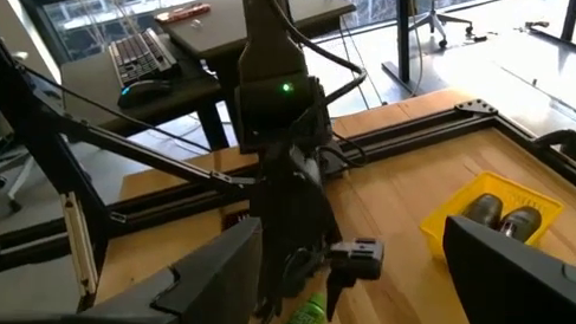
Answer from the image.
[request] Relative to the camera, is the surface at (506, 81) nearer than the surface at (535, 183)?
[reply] no
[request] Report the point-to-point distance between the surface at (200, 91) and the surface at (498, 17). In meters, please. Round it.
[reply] 3.50
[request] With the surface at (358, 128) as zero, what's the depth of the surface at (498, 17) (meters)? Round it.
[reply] 2.62
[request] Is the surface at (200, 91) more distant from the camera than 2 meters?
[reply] no
